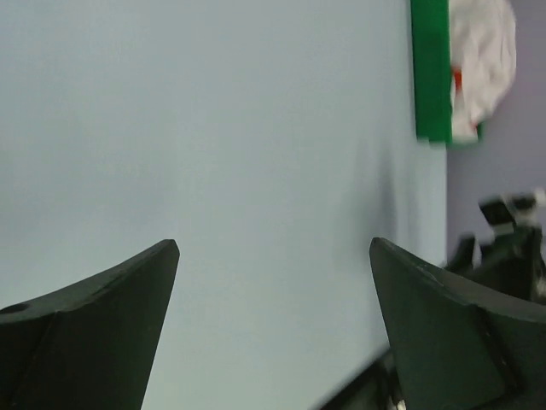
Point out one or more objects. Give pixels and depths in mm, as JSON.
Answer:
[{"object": "tray", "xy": [431, 68], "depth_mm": 566}]

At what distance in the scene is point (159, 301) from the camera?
12.9cm

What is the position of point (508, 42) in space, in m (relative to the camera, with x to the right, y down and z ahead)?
(0.452, -0.309, 0.644)

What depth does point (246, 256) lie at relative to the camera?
0.299m

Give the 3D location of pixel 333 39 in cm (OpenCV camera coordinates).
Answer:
(7.1, -19.4, 39.9)

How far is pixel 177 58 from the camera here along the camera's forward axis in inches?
9.55

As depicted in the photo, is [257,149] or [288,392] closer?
[257,149]

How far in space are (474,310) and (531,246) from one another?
399 millimetres

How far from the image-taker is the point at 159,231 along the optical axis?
235mm

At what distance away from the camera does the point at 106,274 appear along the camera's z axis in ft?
0.335

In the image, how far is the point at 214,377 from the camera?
278mm

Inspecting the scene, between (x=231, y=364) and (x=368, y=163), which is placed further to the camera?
(x=368, y=163)

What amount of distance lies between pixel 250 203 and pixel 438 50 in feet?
1.513

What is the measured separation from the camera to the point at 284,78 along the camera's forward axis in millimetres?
330

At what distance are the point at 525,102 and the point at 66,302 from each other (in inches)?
34.04

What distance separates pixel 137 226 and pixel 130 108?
0.077 m

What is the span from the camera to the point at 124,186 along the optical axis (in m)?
0.217

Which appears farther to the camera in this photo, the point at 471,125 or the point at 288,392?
the point at 471,125
